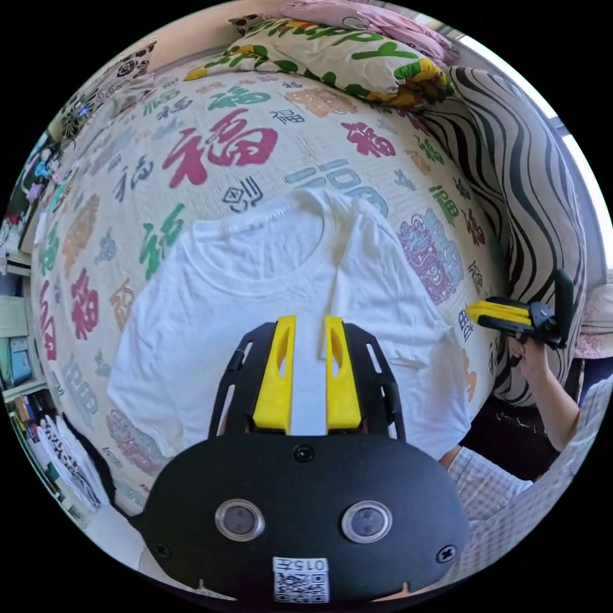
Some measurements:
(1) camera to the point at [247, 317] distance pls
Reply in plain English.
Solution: The camera sees the point at [247, 317] at a depth of 22 cm.
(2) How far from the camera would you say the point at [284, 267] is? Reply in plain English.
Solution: The range from the camera to the point at [284, 267] is 23 cm.
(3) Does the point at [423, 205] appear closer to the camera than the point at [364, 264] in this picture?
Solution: nope
